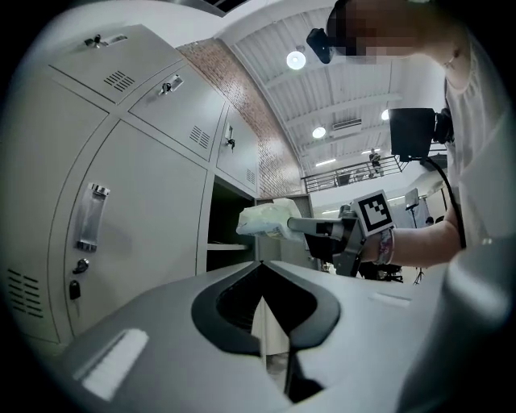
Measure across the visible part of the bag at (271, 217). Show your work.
Real size ≈ 8.1 cm
Endpoints: (269, 236), (274, 200)
Apparent size = √((274 - 269)² + (236 - 200)²) = 36 px
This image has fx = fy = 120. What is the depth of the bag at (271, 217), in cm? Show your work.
Distance from the camera = focal length × real size / apparent size = 120 × 8.1 / 36 = 27.0 cm
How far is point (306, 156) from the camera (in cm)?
556.2
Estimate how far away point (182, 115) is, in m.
0.27
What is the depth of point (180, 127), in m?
0.27
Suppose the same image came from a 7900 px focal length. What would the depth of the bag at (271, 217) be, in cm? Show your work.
Distance from the camera = focal length × real size / apparent size = 7900 × 8.1 / 36 = 1777.5 cm
